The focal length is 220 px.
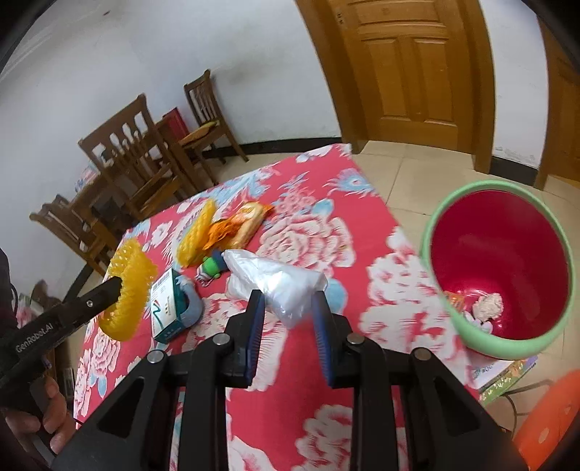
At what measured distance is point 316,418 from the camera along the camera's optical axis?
0.13m

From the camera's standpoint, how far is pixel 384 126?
4.229ft

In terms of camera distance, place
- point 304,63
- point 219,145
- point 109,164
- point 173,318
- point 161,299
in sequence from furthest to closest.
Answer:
point 219,145 > point 304,63 > point 109,164 > point 161,299 > point 173,318

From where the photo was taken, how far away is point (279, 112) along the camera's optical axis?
1.45 metres

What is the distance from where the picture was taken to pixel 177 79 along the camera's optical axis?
1.54 metres

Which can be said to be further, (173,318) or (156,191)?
(156,191)

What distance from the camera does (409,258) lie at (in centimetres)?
19.2

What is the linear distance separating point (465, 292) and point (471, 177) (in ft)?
3.21

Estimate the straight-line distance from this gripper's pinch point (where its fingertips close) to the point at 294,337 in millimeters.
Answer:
71

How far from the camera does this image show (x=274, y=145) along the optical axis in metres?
1.74

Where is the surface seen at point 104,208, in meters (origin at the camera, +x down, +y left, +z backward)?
(-0.287, 1.665, -1.499)

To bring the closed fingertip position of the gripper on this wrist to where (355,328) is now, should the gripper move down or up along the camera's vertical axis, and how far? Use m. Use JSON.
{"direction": "down", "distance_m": 0.036}

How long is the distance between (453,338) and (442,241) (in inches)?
7.55

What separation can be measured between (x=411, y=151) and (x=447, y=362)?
57.39 inches

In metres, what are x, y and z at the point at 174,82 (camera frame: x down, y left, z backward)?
(-1.566, 1.132, -1.584)

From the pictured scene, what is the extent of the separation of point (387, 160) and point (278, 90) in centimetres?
87.6

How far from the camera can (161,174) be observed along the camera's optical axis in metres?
1.04

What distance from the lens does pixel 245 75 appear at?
128.9cm

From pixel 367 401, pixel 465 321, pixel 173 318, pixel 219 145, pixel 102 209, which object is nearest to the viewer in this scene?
pixel 367 401

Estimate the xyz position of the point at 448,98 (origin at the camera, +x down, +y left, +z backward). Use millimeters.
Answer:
(-844, -957, -860)

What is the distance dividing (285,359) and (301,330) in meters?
0.03

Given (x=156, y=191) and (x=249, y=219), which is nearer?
(x=249, y=219)

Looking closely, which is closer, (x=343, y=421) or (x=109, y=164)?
(x=343, y=421)

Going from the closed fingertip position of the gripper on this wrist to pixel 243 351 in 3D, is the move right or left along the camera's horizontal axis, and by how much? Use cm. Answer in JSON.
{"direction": "left", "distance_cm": 1.7}

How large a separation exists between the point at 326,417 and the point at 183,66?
7.695 feet

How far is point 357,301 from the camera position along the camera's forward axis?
0.18 metres

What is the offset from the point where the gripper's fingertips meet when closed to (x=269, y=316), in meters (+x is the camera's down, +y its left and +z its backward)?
(0.036, 0.019, -0.075)
